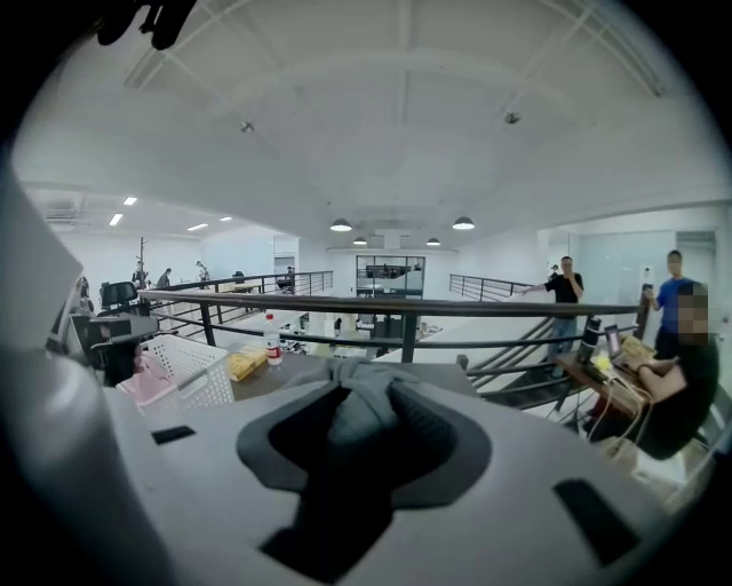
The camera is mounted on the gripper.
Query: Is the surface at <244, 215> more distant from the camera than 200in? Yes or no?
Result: no
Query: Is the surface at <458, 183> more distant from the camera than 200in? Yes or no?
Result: no
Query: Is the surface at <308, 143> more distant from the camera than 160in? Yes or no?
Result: no
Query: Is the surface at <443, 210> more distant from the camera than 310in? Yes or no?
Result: no
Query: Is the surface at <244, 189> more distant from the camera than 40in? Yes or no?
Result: yes
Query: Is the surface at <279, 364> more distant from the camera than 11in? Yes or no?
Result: yes
